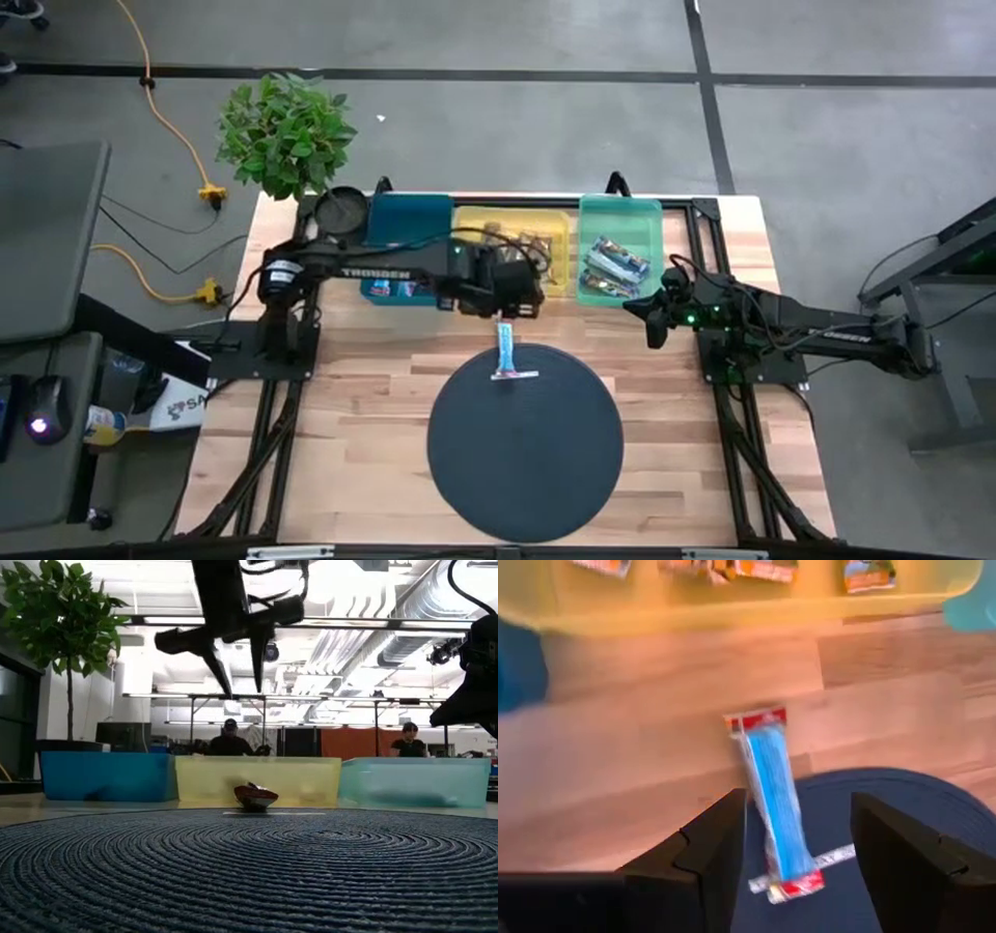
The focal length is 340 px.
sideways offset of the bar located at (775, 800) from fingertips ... 0.01 m to the left
